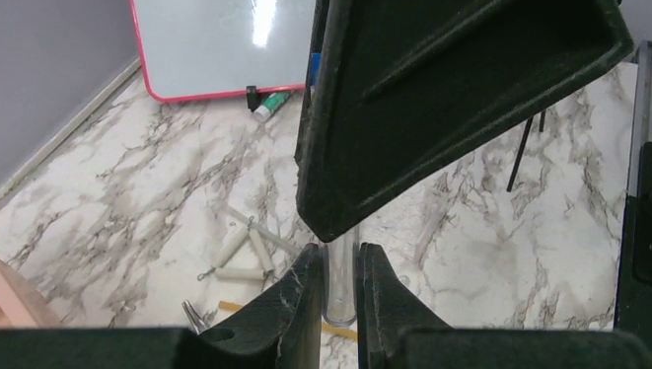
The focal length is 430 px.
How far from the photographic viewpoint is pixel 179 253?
1.626 feet

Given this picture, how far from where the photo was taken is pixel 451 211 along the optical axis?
0.485 metres

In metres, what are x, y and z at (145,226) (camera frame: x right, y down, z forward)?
(-0.211, 0.050, 0.523)

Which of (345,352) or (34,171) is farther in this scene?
(34,171)

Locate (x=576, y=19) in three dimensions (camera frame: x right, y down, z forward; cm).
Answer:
(5.2, -3.5, 8.5)

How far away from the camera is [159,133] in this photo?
0.614 m

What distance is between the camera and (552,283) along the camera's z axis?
1.378 ft

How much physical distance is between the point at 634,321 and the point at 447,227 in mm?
206

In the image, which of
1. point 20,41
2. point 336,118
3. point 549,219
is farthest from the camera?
point 20,41

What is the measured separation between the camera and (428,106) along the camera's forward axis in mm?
98

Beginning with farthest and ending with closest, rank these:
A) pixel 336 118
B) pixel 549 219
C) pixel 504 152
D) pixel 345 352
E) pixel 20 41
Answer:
pixel 20 41 → pixel 504 152 → pixel 549 219 → pixel 345 352 → pixel 336 118

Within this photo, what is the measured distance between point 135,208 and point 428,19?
1.703 feet

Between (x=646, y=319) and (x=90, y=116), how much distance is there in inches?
29.24

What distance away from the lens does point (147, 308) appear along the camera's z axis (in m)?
0.459

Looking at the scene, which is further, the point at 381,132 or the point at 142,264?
the point at 142,264

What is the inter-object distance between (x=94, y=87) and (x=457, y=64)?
71.1 centimetres

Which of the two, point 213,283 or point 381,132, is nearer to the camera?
point 381,132

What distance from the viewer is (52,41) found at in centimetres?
61.1

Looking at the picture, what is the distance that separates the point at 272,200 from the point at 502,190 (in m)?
0.276

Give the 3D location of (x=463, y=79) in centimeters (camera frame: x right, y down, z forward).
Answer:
(3.1, -2.4, 9.6)

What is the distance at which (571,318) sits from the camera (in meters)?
0.397

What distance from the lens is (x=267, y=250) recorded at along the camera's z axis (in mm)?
482

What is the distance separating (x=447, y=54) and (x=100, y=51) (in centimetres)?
70.8
